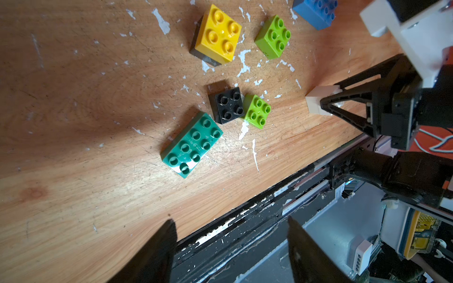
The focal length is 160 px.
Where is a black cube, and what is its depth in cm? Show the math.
Position in the image: (227, 105)
Opposite edges: (223, 91), (231, 120)
Apparent size = sqrt((231 - 223)^2 + (120 - 91)^2) = 30 px
True size: about 3.2 cm
Depth = focal length * true size / apparent size = 160 * 3.2 / 30 = 17.1 cm
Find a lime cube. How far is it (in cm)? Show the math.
Position in the image: (257, 111)
Opposite edges: (249, 122), (260, 98)
Apparent size = sqrt((260 - 249)^2 + (122 - 98)^2) = 26 px
True size: about 3.1 cm
Depth = focal length * true size / apparent size = 160 * 3.1 / 26 = 19.1 cm
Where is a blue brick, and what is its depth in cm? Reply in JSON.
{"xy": [316, 11], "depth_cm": 21.4}
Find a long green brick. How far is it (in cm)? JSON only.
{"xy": [192, 144], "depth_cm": 16.8}
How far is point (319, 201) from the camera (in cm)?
35.9
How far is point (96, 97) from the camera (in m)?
0.14
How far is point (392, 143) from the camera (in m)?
0.18
